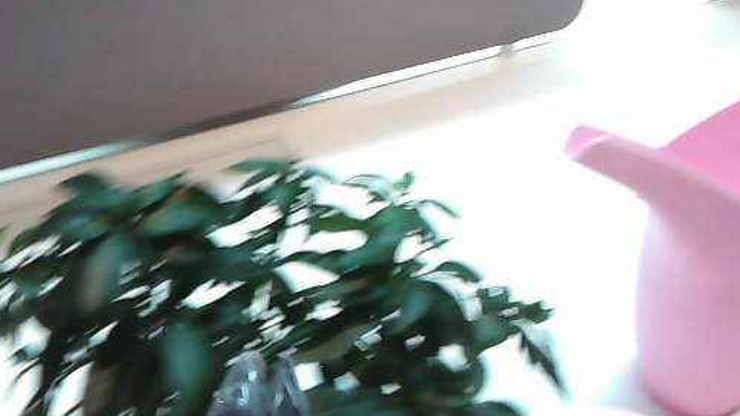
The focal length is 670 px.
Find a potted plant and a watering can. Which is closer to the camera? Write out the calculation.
Potted plant: pixel (331, 257), depth ≈ 21.4 cm
Watering can: pixel (715, 264), depth ≈ 35.9 cm
Compare the depths: 21.4 < 35.9
Closer to the camera: potted plant
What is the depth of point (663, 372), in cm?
45.5
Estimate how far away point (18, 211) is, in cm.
67.2
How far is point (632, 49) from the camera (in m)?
0.86
